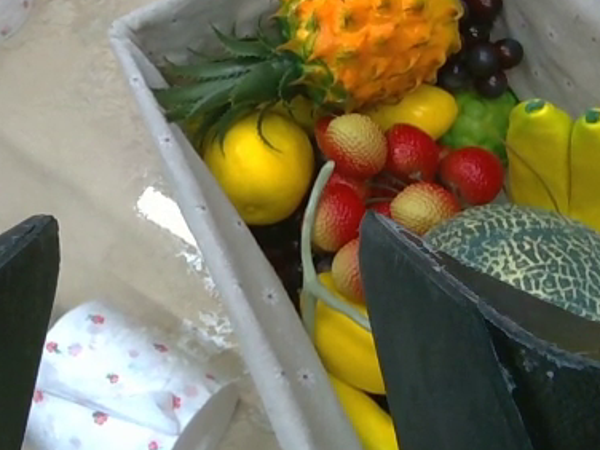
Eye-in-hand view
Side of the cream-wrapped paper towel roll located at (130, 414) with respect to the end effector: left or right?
left

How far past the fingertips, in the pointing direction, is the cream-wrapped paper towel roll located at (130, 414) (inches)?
1.4

